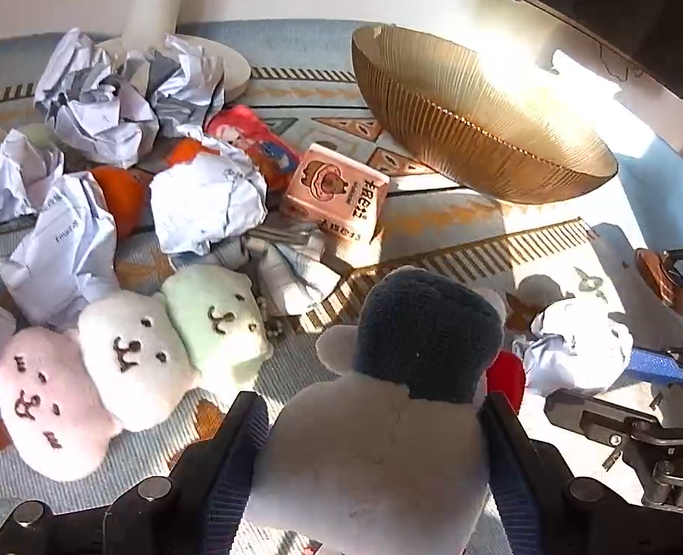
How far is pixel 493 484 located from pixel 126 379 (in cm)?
11.7

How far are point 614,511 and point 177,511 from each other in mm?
77

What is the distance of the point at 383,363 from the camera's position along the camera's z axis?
0.109 m

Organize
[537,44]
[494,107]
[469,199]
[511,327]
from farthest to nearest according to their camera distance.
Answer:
[537,44]
[494,107]
[469,199]
[511,327]

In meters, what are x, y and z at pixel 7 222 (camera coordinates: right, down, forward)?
(-0.184, -0.030, 0.198)

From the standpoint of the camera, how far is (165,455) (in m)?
0.152

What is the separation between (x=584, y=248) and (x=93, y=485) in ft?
1.304

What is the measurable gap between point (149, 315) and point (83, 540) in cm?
10.1

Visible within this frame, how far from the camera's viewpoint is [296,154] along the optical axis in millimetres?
306

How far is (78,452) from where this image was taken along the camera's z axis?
12.4 centimetres

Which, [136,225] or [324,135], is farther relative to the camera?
[324,135]

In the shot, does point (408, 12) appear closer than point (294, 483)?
No

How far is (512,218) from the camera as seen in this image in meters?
0.356

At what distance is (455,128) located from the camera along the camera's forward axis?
0.910ft

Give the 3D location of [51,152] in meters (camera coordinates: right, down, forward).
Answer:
(-0.149, -0.064, 0.191)

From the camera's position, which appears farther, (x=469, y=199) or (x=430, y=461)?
(x=469, y=199)

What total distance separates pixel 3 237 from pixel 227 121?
0.160 metres

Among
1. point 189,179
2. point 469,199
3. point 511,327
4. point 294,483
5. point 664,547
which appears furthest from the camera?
point 469,199

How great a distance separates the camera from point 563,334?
0.202 m

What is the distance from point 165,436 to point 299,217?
0.490 feet

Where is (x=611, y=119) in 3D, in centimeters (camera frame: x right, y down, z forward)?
(43.9, -26.2, 61.4)

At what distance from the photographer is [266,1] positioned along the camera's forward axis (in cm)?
44.1

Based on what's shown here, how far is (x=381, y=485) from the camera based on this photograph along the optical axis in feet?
0.291
